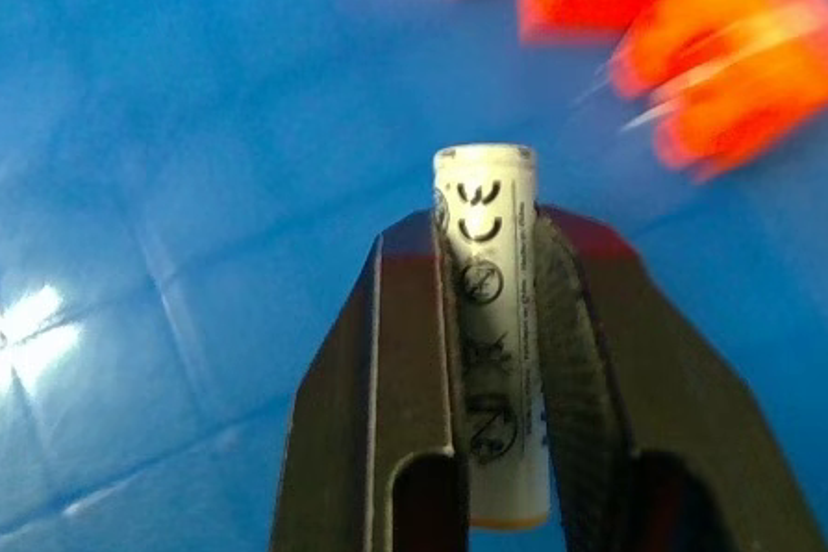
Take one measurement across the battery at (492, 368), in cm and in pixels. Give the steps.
Actual size ≈ 4.8 cm
Opposite edges: (483, 146), (500, 529)
Size in pixels = √((500 - 483)² + (529 - 146)²) = 383 px
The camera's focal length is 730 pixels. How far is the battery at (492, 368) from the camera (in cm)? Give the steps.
Distance = focal length · actual size / size in pixels = 730 · 4.8 / 383 = 9.1 cm
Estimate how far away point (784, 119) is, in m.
0.13
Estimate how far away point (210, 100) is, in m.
0.14
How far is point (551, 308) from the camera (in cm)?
8.4
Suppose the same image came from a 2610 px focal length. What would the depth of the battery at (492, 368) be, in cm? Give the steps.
Distance = focal length · actual size / size in pixels = 2610 · 4.8 / 383 = 32.7 cm
